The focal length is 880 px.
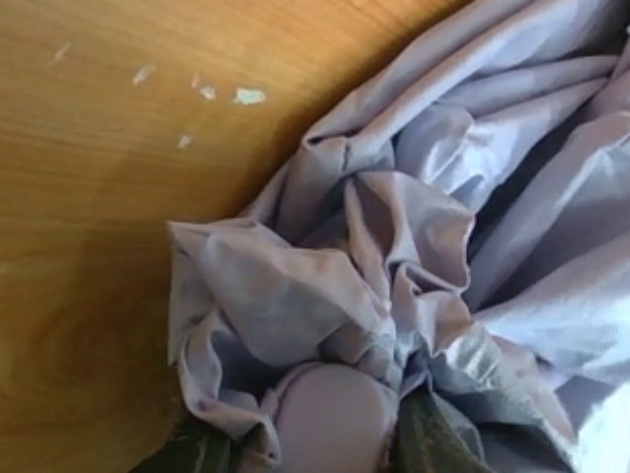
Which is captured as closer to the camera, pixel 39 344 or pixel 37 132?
pixel 37 132

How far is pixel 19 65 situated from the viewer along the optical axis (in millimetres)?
89

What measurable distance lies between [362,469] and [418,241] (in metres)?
0.040

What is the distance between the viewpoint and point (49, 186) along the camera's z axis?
10.4 cm

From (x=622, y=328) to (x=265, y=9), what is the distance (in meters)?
0.090

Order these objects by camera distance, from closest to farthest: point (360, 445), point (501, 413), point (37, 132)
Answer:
point (37, 132), point (360, 445), point (501, 413)

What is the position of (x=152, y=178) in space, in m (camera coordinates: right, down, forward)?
(-0.023, -0.008, 0.122)

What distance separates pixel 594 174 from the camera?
16.8 centimetres

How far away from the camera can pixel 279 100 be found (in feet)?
0.457

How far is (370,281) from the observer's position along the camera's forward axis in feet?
0.425

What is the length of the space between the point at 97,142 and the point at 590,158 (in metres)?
0.099

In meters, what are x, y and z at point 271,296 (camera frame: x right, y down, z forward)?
(-0.006, 0.008, 0.120)

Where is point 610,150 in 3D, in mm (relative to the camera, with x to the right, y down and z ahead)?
(57, -16, 167)

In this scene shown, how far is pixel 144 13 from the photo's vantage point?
0.100 m

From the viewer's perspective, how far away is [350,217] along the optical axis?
139mm

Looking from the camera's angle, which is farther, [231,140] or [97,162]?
[231,140]

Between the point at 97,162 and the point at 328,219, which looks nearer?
the point at 97,162

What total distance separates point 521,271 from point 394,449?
0.223 ft

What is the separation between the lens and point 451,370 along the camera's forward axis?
0.131 metres

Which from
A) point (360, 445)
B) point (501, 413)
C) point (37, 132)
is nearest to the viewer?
point (37, 132)

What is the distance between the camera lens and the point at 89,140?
0.105 meters

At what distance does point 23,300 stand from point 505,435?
3.13 inches
